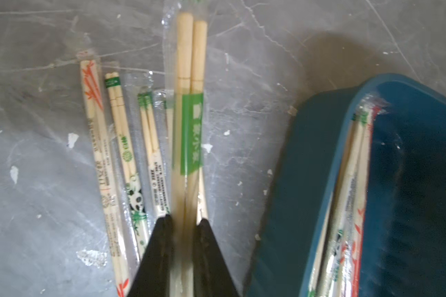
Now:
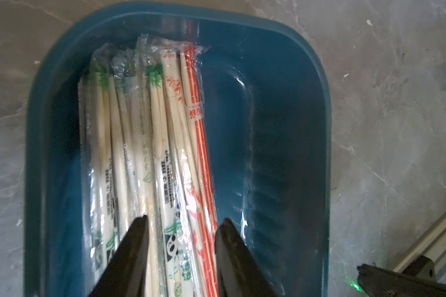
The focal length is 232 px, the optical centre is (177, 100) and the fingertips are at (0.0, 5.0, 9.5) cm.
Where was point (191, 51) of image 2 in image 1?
[380, 111]
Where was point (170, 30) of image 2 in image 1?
[392, 95]
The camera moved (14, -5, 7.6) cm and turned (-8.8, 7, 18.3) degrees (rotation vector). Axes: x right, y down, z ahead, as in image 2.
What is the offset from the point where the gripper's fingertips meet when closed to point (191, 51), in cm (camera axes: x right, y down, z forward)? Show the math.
Match in image 1: (380, 111)
Lens distortion: small
Without the rotation = (380, 111) rotated by (8.8, -7, -18.3) degrees = (327, 21)
Parallax in x = 327 - 191 = 136 px
Pixels from centre = 327 - 177 = 150 px
Depth = (focal length · move right - pixels from centre · move ahead) / parallax = (232 · 14 - 150 · 7.6) / 136 = (3248 - 1140) / 136 = 2108 / 136 = 15.5 cm
Right of the camera ≈ 1.0 cm
Down from the camera ≈ -3.1 cm
Offset = (right, down, depth) - fingertips = (1.0, -3.1, 15.5) - (0.0, 5.0, 9.5) = (1.0, -8.1, 6.0) cm
Between the fingers? no
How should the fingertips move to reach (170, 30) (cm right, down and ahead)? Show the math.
Match in image 1: (392, 95)
Lens distortion: small
Without the rotation = (392, 95) rotated by (8.8, -7, -18.3) degrees = (334, 2)
Parallax in x = 334 - 170 = 164 px
Pixels from centre = 334 - 177 = 157 px
Depth = (focal length · move right - pixels from centre · move ahead) / parallax = (232 · 14 - 157 · 7.6) / 164 = (3248 - 1193.2) / 164 = 2054.8 / 164 = 12.5 cm
Right of the camera ≈ -0.4 cm
Down from the camera ≈ -3.6 cm
Offset = (right, down, depth) - fingertips = (-0.4, -3.6, 12.5) - (0.0, 5.0, 9.5) = (-0.4, -8.6, 3.0) cm
Between the fingers? no
